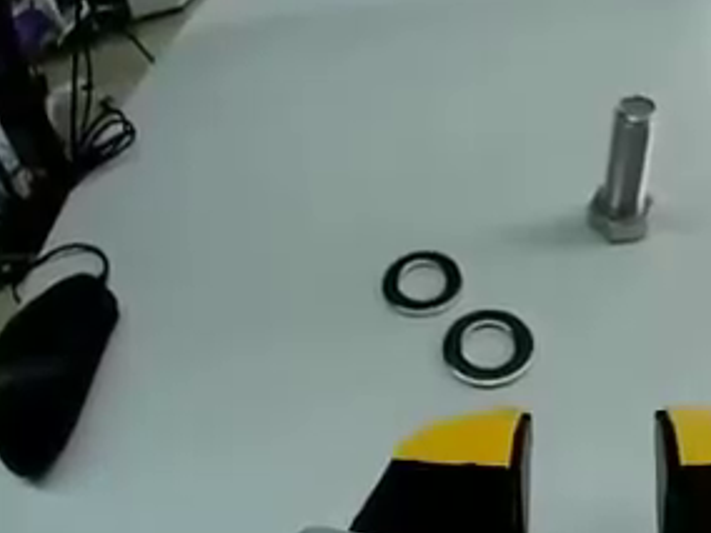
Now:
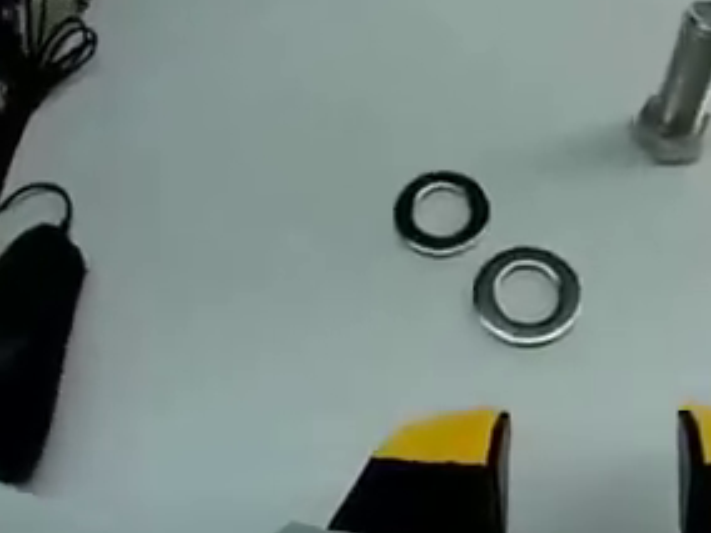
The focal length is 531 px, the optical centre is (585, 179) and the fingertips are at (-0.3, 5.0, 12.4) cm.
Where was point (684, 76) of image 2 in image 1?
[622, 164]
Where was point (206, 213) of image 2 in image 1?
[223, 280]
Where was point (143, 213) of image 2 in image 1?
[168, 278]
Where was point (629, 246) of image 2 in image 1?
[584, 311]
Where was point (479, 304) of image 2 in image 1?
[448, 354]
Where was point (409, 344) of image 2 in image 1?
[388, 385]
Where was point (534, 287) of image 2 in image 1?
[494, 341]
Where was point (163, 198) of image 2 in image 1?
[187, 267]
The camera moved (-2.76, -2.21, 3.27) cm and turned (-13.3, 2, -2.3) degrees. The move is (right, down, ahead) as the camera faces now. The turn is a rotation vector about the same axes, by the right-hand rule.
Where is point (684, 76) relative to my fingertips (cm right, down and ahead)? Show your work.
In image 1: (622, 164)
Lens distortion: small
Corrected for the turn = (622, 164) rotated by (13.3, -2, 2.3) degrees = (607, 39)
Disparity in x = 607 - 684 = -77 px
Pixels from centre = 607 - 585 = 22 px
Depth = (focal length · move right - pixels from centre · move ahead) / disparity = (531 · (-2.76) - 22 · 3.27) / (-77) = (-1465.56 - 71.94) / (-77) = -1537.5 / (-77) = 20.0 cm
Right of the camera = (x - centre x) · depth / focal length = (684 - 585) · 20.0 / 531 = 3.7 cm
Down from the camera = (y - centre y) · depth / focal length = (76 - 179) · 20.0 / 531 = -3.9 cm
Offset = (right, down, depth) - fingertips = (3.7, -3.9, 20.0) - (-0.3, 5.0, 12.4) = (4.0, -8.9, 7.6) cm
Between the fingers? no
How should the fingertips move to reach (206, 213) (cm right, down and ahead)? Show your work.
In image 1: (223, 280)
Lens distortion: too large to triangulate
Depth by eye ≈ 17.5 cm
Right of the camera ≈ -15.4 cm
Down from the camera ≈ 1.4 cm
Offset = (right, down, depth) - fingertips = (-15.4, 1.4, 17.5) - (-0.3, 5.0, 12.4) = (-15.1, -3.6, 5.1) cm
Between the fingers? no
